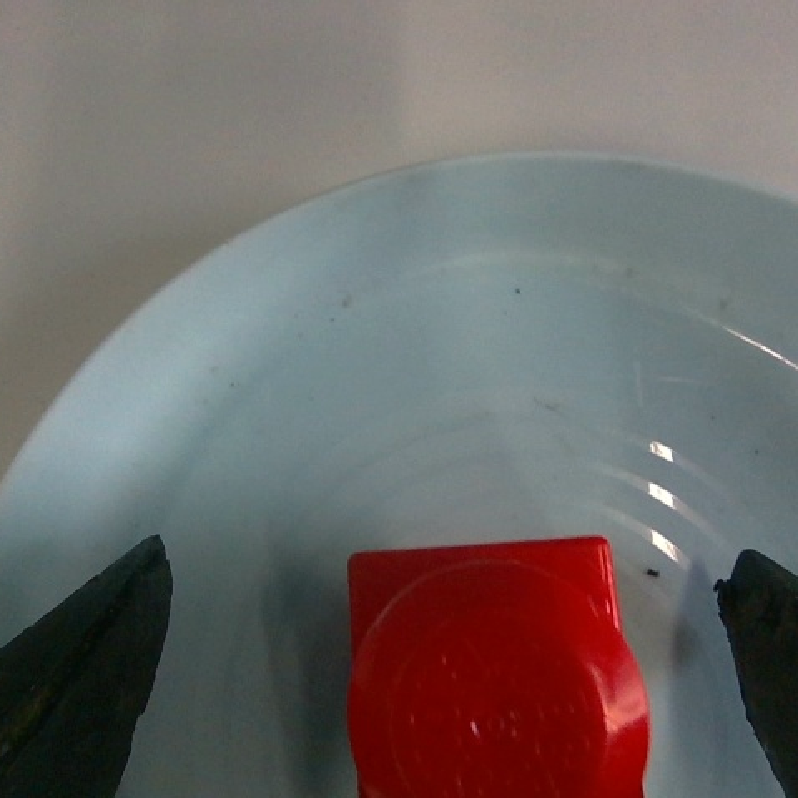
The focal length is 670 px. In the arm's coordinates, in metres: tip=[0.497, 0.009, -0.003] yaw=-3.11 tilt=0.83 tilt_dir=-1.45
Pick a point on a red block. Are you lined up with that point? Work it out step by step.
Red block: at (494, 672)
Where the gripper would land if it went straight down: (447, 562)
Error right in the picture: about 0.006 m
Error up in the picture: about -0.013 m
Picture right, in the arm's axes = (cos(yaw), sin(yaw)) = (cos(-3.11), sin(-3.11)) = (-1.000, -0.032)
Picture up, in the arm's axes = (-sin(yaw), cos(yaw)) = (0.032, -1.000)
Move = error right * picture right + error up * picture up = 0.006 * (-1.000, -0.032) + (-0.013) * (0.032, -1.000) = (-0.006, 0.013) m
Target = tip + move = (0.497, 0.009) + (-0.006, 0.013) = (0.491, 0.022) m
Distance to move = sqrt((-0.006)^2 + 0.013^2) = 0.014 m
Lined up (within 0.02 m)? 0.014 < 0.02, so yes
